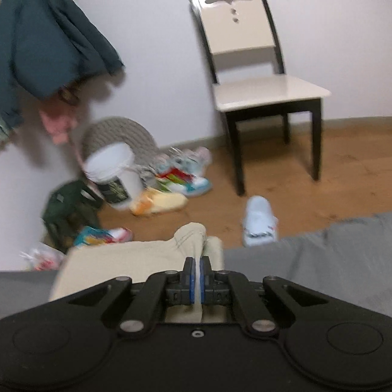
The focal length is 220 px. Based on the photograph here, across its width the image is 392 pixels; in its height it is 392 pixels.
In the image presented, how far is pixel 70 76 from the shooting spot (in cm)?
74.3

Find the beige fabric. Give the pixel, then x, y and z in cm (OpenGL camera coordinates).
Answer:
[140,256], at (-4.4, -4.7, -16.8)

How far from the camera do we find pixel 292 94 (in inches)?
25.63

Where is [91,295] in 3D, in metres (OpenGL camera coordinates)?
(-0.039, -0.036, -0.070)

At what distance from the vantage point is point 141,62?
3.314ft

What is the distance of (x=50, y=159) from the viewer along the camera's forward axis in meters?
1.13

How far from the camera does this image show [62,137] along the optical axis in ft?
3.01

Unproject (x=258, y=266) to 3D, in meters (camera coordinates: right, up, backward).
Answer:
(0.051, -0.057, -0.170)

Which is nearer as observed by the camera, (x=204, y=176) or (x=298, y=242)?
(x=298, y=242)

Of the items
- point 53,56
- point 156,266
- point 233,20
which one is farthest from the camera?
point 233,20

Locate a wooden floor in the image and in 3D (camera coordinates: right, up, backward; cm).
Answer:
(359, 169), at (78.0, 14.1, -85.7)

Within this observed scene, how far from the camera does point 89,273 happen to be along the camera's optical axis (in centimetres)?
16.7

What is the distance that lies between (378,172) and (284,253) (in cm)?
103.1

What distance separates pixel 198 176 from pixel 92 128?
0.74m

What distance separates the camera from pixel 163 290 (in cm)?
7.8

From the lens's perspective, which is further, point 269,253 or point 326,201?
point 326,201

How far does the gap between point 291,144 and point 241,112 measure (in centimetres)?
58.4

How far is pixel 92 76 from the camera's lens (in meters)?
0.92

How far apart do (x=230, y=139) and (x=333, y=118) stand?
874mm
